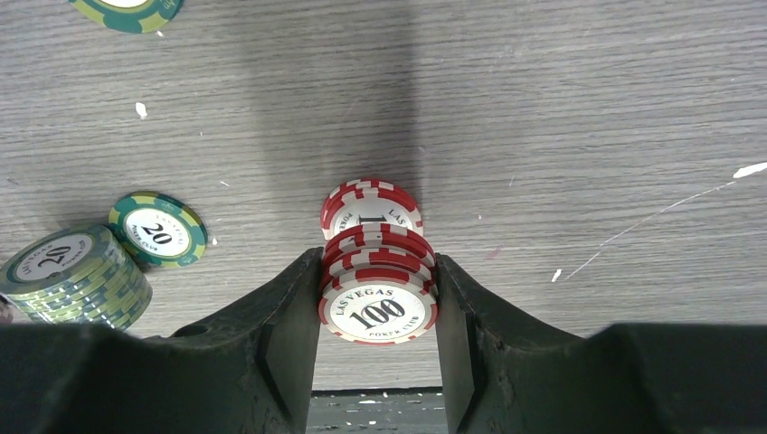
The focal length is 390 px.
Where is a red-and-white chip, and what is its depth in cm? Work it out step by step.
Position in the image: (376, 309)
Endpoints: (319, 306), (436, 306)
Size in the image = 436 - 319 = 117 px
True size ≈ 3.7 cm
Distance = focal length × true size / size in the image = 390 × 3.7 / 117 = 12.3 cm
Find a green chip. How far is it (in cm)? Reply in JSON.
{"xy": [158, 228], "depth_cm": 16.6}
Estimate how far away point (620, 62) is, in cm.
12.6
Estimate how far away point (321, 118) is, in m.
0.14
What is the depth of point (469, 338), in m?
0.08
